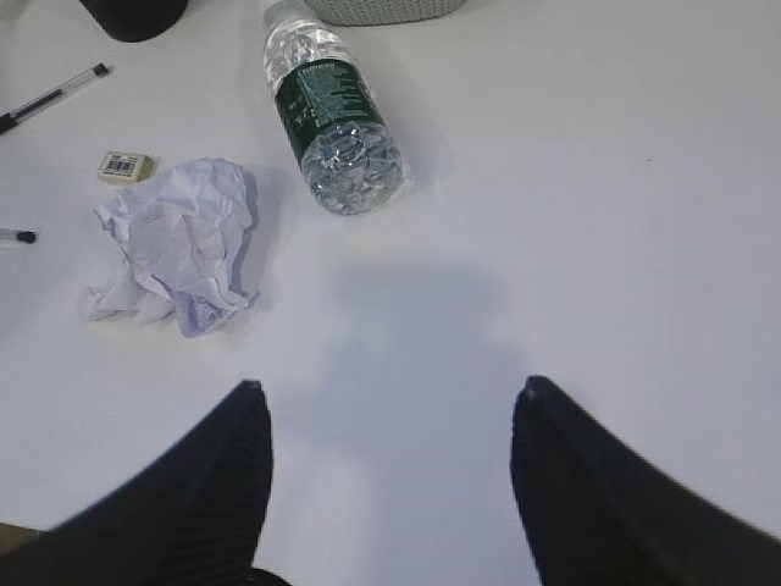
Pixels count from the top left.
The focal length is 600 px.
Prompt: How far should you strafe to line up with the green label near x=321, y=94?
A: 34 mm to the left
B: 34 mm to the right
Response: A: 34 mm to the left

Prompt: Work out how far the gripper fingertips are from the paper near x=177, y=225.
A: 257 mm
B: 172 mm
Response: A: 257 mm

Prompt: Which one's closer to my fingers, the small eraser near x=123, y=167 or the bottle near x=343, y=145?
A: the bottle
B: the small eraser
Response: A: the bottle

Prompt: Along the approach vector, what's the offset from the TCP to the green label near x=321, y=94?
A: 93 mm
B: 158 mm
C: 55 mm
D: 268 mm
Response: D: 268 mm

